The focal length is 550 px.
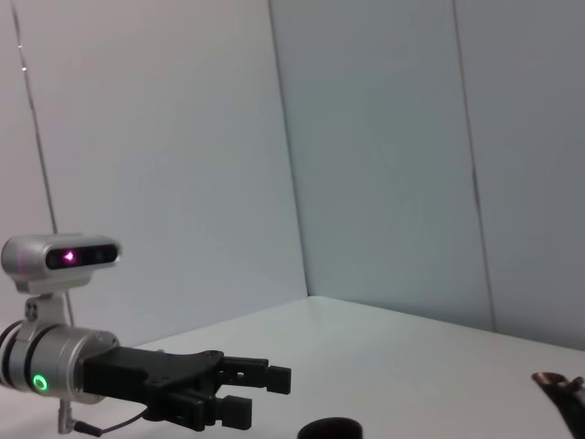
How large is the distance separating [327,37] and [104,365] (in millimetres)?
624

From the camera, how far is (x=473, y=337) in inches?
26.61

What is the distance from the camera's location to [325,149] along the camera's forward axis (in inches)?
36.14

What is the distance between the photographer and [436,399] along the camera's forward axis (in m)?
0.522

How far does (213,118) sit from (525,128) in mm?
496

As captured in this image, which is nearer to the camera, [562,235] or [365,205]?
[562,235]

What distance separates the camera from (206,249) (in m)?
0.916

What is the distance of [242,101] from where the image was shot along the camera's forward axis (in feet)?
3.100

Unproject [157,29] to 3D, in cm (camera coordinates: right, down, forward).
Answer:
(-21.7, -29.5, 86.0)

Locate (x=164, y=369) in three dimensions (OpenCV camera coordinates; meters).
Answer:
(-0.098, 0.108, 0.407)

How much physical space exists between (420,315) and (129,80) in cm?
55.6

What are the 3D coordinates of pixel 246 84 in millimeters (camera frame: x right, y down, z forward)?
(-90, -233, 948)

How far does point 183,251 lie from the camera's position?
893mm

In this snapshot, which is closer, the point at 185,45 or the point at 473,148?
the point at 473,148

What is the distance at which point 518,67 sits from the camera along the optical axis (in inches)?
24.07

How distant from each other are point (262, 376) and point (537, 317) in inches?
14.74

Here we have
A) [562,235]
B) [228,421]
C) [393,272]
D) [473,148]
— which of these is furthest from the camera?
[393,272]

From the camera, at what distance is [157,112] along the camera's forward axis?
2.830 ft

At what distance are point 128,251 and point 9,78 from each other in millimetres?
287

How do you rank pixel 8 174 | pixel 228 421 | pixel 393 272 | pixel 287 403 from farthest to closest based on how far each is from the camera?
1. pixel 393 272
2. pixel 8 174
3. pixel 287 403
4. pixel 228 421

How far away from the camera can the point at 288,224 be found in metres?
1.006

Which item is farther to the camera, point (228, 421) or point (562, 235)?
point (562, 235)

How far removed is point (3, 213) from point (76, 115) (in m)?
0.168
